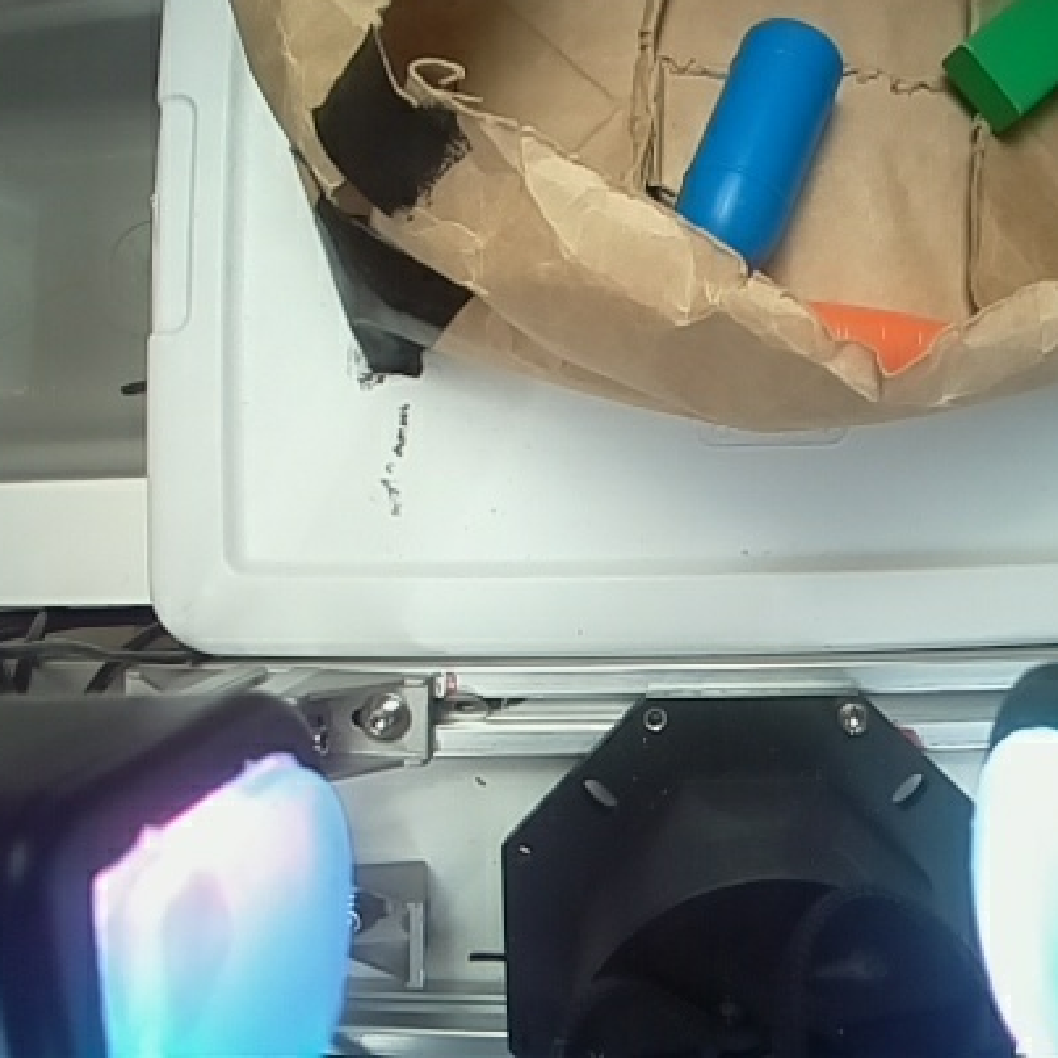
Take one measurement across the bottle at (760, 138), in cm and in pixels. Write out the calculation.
Real size ~ 3.3 cm
Edge pixels: (710, 118), (812, 159)
Size in the image = sqrt((812 - 710)**2 + (159 - 118)**2) = 110 px
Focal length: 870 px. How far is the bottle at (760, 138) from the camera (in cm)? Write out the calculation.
Distance from the camera = focal length * real size / size in the image = 870 * 3.3 / 110 = 26.1 cm
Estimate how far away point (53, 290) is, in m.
0.302
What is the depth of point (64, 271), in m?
0.303
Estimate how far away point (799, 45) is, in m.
0.252
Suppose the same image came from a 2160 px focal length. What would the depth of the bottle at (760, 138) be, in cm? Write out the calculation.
Distance from the camera = focal length * real size / size in the image = 2160 * 3.3 / 110 = 64.8 cm
